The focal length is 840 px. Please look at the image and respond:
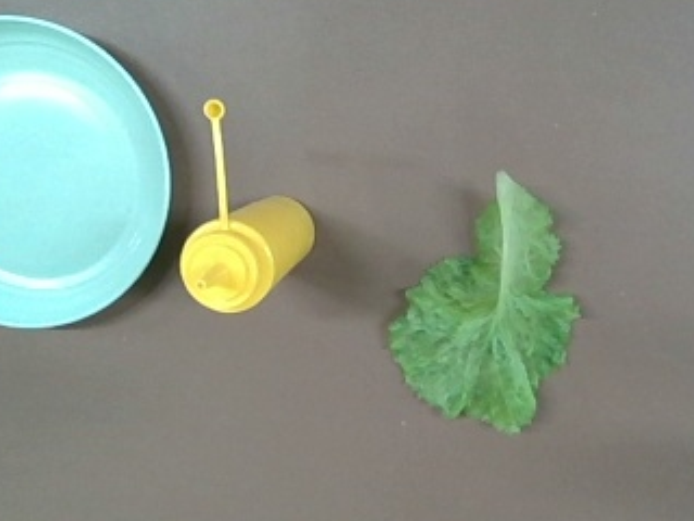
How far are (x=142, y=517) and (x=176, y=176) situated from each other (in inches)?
9.73

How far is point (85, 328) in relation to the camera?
0.596 m

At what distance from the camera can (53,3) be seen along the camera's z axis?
563 mm

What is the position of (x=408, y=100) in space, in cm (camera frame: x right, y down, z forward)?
(4.1, -10.2, 54.3)

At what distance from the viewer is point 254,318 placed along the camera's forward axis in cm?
58.0

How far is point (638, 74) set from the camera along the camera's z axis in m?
0.521

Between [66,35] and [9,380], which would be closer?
[66,35]

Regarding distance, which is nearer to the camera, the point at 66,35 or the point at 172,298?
the point at 66,35

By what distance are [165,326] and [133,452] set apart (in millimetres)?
97

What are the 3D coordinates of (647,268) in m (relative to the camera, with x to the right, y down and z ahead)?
(0.199, 0.005, 0.539)

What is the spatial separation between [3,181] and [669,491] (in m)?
0.498

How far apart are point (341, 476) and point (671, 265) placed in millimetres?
268

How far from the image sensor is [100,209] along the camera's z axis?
57.2 cm

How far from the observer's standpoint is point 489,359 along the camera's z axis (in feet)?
1.794

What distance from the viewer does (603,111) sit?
52.7cm

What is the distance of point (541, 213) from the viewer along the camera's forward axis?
1.730ft

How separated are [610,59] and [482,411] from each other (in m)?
0.246

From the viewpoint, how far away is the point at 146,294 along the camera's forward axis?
58.7 cm

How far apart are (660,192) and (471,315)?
14.7cm

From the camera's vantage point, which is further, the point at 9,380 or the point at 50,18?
the point at 9,380

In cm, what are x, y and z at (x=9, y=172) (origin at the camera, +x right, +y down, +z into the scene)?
(-22.1, -5.8, 57.7)
